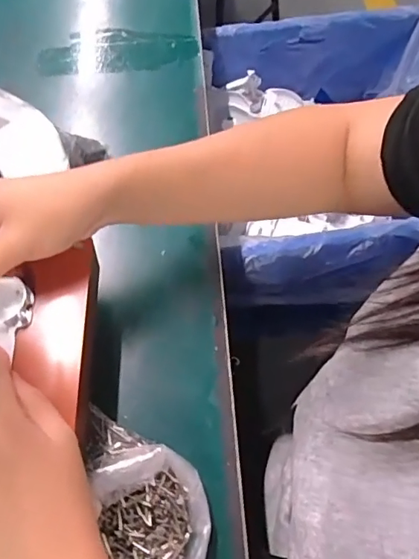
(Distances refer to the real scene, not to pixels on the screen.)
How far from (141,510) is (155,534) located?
0.016 m

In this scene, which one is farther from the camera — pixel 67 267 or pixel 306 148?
pixel 306 148

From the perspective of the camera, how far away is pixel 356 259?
2.044 ft

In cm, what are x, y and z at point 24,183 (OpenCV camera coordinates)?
(-11.7, -6.0, 29.0)

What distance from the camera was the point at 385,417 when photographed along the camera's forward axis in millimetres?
283

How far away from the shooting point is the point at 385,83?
0.853 meters

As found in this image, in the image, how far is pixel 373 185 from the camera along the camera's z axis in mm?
390

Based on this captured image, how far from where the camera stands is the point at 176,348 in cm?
38.2

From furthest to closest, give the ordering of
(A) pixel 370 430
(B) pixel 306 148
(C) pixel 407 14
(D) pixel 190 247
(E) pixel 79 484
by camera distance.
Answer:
1. (C) pixel 407 14
2. (D) pixel 190 247
3. (B) pixel 306 148
4. (A) pixel 370 430
5. (E) pixel 79 484

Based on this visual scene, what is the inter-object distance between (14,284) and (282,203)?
207mm

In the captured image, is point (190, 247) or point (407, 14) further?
point (407, 14)

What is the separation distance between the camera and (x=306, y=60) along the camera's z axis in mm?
828

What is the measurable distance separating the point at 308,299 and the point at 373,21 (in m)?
0.460

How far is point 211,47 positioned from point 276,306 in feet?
1.381

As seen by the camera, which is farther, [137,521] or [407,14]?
[407,14]

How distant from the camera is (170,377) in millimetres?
372

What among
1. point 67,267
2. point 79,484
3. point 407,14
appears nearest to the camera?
point 79,484

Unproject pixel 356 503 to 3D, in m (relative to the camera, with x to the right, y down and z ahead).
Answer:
(0.077, 0.123, 0.289)

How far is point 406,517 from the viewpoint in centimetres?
26.0

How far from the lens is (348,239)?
0.607 meters

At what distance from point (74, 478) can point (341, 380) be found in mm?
175

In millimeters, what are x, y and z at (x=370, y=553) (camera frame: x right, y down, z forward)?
(76, 135, 261)

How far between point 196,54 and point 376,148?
0.796 feet
